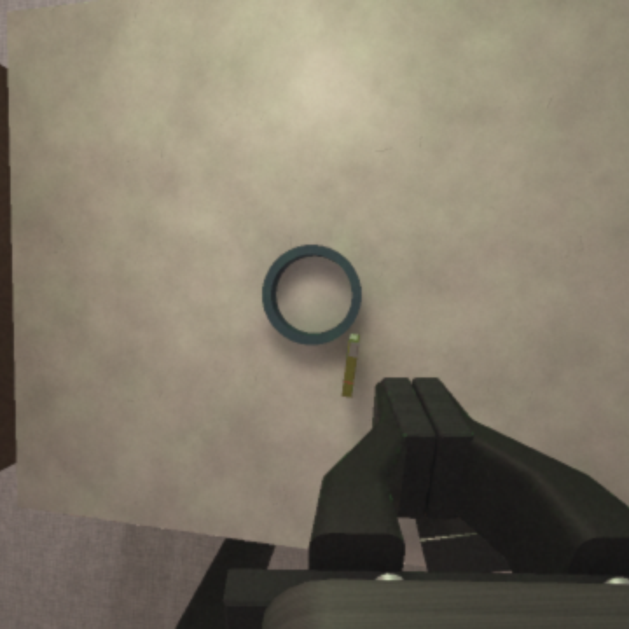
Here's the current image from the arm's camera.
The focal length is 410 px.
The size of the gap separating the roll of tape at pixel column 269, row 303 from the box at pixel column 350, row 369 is 0.2 inches.
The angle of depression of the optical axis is 82 deg.
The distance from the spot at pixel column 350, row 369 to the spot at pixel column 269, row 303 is 4.0 inches.
